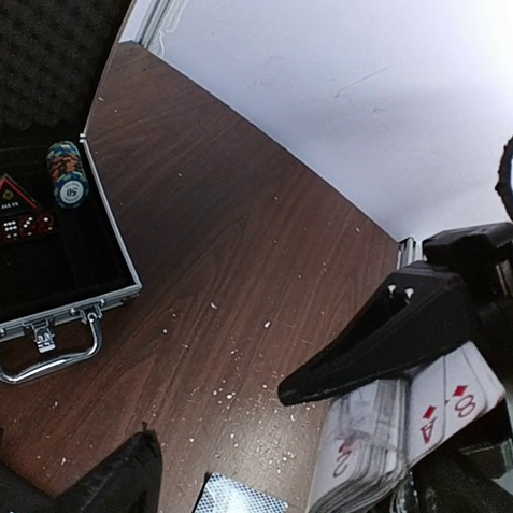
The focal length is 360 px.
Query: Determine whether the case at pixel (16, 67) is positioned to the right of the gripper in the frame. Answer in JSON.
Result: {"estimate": false}
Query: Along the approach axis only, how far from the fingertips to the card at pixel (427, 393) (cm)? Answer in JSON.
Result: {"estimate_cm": 1.0}
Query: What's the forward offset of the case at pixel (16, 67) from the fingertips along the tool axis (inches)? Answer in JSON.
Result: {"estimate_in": 8.9}
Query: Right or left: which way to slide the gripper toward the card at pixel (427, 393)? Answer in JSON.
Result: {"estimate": "right"}
